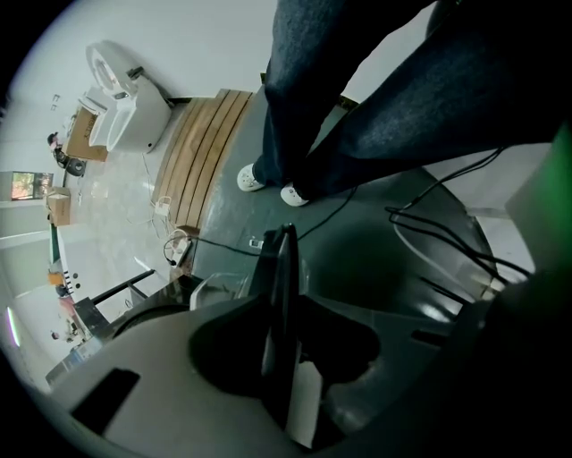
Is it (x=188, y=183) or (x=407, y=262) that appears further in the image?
(x=188, y=183)

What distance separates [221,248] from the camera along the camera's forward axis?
2.177ft

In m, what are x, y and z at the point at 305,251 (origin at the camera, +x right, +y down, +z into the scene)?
(0.107, 0.105, 0.637)

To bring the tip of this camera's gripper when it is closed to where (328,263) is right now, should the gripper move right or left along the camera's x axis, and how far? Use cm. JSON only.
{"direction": "right", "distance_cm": 21.5}

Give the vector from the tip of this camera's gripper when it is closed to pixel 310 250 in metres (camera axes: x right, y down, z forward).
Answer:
(0.125, 0.043, 0.525)

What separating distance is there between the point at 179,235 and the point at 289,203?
2.096 feet

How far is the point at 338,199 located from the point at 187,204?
2.879ft

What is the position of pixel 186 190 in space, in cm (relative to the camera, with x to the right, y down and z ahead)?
(-61.1, -25.3, 73.9)

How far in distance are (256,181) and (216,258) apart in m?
0.448

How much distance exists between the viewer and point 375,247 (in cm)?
61.0

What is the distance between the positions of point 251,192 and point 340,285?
0.644m

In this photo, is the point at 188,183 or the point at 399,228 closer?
the point at 399,228

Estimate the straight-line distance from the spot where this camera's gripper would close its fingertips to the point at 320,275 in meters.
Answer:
0.588

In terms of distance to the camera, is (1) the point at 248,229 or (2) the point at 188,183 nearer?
(1) the point at 248,229

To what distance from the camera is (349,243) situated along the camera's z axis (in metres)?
0.619

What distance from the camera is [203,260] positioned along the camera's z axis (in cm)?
68.0

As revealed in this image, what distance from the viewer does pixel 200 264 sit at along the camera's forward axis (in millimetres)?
684

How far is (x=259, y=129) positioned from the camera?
1.949 ft

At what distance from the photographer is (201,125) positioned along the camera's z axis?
0.698 meters

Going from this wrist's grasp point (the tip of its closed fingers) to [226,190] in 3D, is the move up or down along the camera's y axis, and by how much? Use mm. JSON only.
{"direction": "up", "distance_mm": 248}

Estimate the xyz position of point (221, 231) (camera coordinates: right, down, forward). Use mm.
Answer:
(-314, 7, 659)

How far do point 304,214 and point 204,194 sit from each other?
0.602 meters

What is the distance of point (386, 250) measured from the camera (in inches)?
23.86

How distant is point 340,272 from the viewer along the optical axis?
63.3 centimetres

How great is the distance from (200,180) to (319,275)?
0.871m
